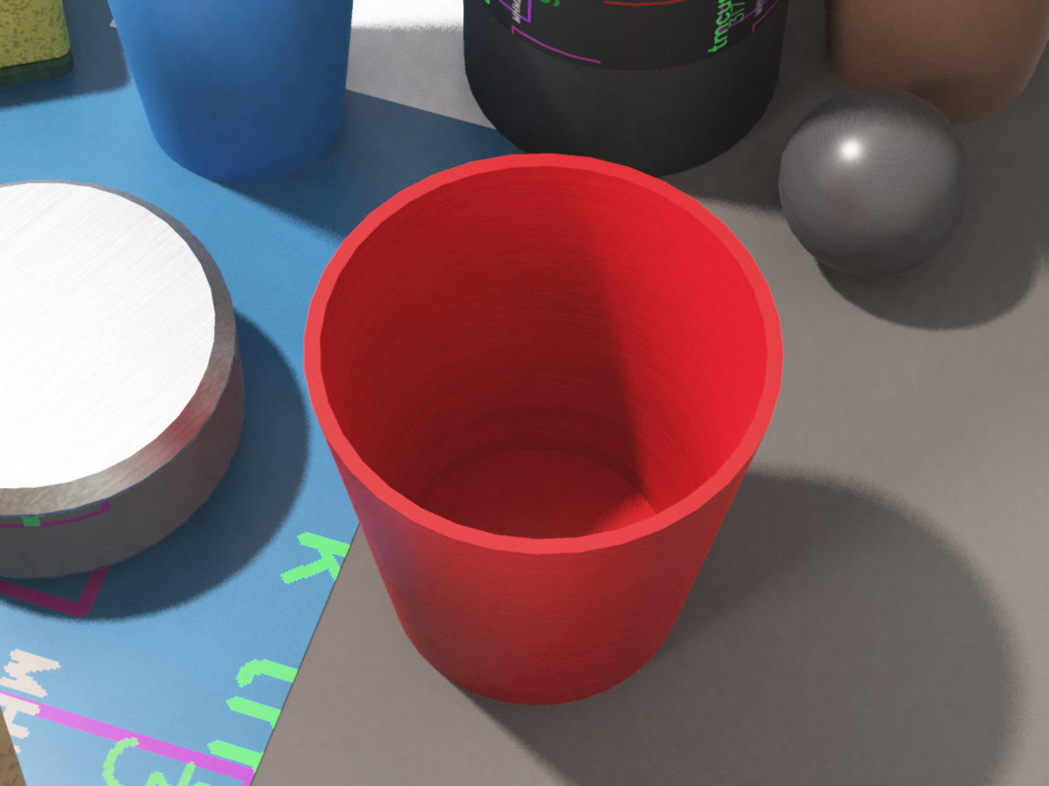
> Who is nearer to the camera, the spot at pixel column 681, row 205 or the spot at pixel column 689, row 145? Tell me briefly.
The spot at pixel column 681, row 205.
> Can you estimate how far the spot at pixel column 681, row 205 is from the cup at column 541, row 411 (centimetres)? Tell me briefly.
Around 7.6 centimetres.
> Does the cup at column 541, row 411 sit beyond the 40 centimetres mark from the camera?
yes
